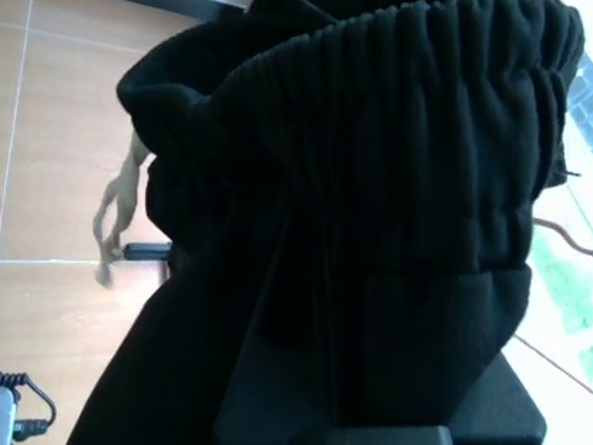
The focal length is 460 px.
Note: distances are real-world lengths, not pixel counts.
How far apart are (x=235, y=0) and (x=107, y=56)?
543mm

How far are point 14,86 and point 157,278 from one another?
688mm

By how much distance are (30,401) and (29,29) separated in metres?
1.107

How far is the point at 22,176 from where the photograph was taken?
1193 mm

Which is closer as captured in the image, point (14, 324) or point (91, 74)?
point (14, 324)

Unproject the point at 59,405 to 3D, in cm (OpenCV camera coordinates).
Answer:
(-49.7, 38.4, 98.1)

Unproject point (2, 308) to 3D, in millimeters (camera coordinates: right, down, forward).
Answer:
(-643, 189, 1027)

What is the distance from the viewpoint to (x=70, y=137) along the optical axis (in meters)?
1.308

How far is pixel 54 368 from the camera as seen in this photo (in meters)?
1.011

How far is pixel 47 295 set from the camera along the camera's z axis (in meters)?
1.079

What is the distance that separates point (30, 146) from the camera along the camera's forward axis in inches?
48.98

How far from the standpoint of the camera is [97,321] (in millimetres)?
1093

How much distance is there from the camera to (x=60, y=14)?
1.510m

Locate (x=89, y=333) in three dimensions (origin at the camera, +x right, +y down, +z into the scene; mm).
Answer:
(-475, 253, 1074)

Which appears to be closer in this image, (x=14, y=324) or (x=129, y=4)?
(x=14, y=324)

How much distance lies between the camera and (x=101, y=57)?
4.910 feet

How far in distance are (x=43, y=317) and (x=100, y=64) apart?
83.3 centimetres

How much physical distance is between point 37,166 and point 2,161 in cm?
7.9

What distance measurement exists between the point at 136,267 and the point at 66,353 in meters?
0.256

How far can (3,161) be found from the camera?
1.191 meters
